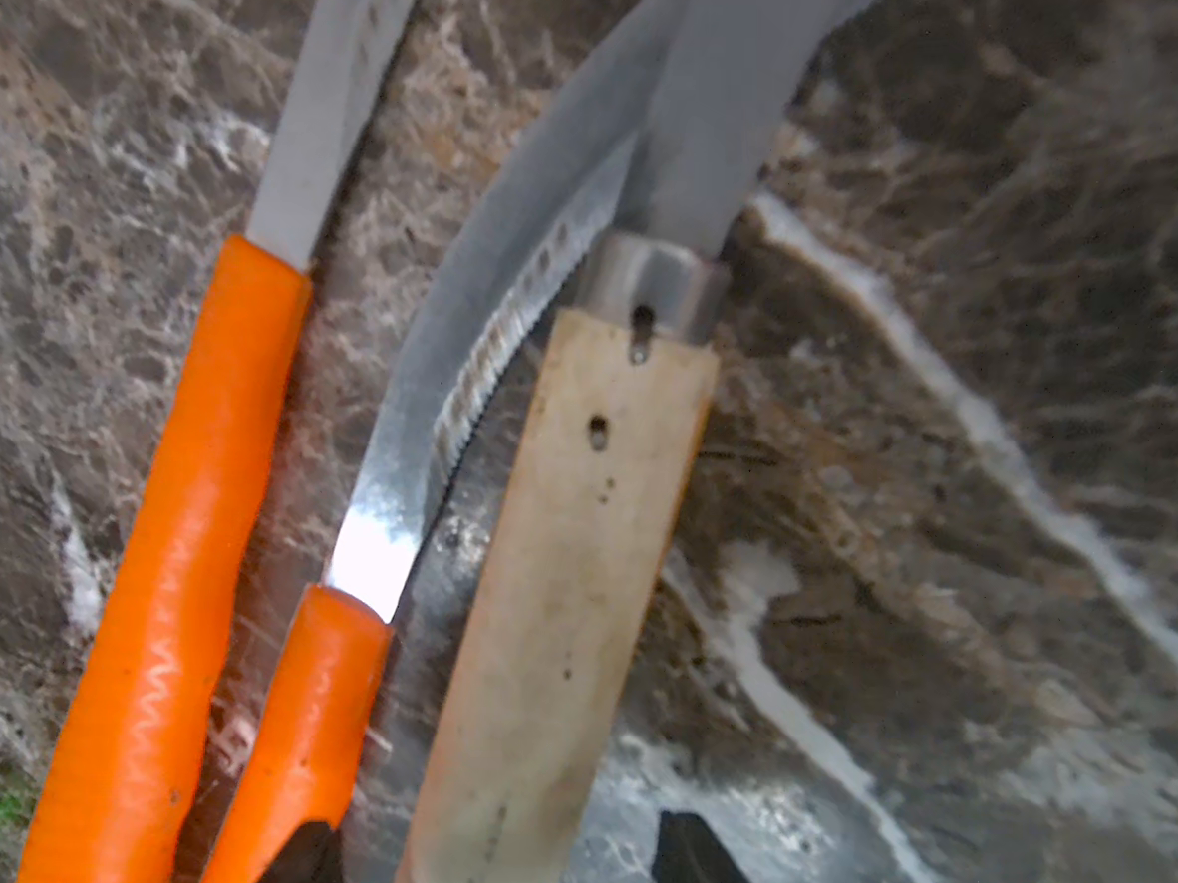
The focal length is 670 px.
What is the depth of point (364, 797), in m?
0.123
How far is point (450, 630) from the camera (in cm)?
11.0
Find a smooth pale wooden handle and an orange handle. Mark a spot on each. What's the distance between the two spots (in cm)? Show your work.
Smooth pale wooden handle: pixel (612, 436), depth ≈ 7.4 cm
Orange handle: pixel (120, 788), depth ≈ 11.2 cm
Offset across the image ≈ 9.3 cm
Depth offset = 11.2 - 7.4 = 3.8 cm
Straight-line distance = sqrt(offset across the image^2 + depth offset^2) = sqrt(9.3^2 + 3.8^2) = 10.0 cm
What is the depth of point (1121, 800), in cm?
9.0
